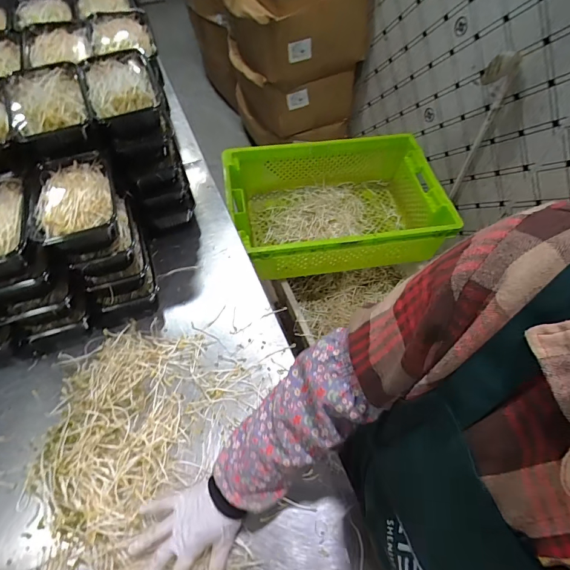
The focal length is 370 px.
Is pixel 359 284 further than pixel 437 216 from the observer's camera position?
Yes

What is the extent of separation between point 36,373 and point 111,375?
146 mm

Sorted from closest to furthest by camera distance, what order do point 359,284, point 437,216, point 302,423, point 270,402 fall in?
1. point 302,423
2. point 270,402
3. point 437,216
4. point 359,284

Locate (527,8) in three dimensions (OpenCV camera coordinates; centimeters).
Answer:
(72.5, -82.7, 111.1)

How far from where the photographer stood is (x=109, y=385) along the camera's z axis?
644 millimetres

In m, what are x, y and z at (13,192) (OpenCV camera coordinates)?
(-0.414, -0.142, 0.568)

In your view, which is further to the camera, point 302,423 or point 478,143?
point 478,143

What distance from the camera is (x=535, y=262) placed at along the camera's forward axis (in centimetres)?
22.1

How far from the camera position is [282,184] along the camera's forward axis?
1271 mm

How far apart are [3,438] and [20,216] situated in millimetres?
368

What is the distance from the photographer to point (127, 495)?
560 millimetres

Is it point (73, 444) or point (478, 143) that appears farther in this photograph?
point (478, 143)

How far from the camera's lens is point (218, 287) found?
78.9cm

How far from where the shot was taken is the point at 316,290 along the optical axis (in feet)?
4.069

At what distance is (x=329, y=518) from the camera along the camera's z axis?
0.552m

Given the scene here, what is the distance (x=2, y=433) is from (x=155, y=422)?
25.3 cm

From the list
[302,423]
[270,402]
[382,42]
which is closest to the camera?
[302,423]

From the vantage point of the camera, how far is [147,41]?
0.761 metres

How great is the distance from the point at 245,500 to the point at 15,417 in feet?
1.429

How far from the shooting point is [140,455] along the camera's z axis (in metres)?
0.592

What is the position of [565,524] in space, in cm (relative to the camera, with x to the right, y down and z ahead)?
(16.1, 13.8, 21.4)

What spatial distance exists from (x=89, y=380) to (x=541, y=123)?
142.8 cm

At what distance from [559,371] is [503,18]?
1438 millimetres
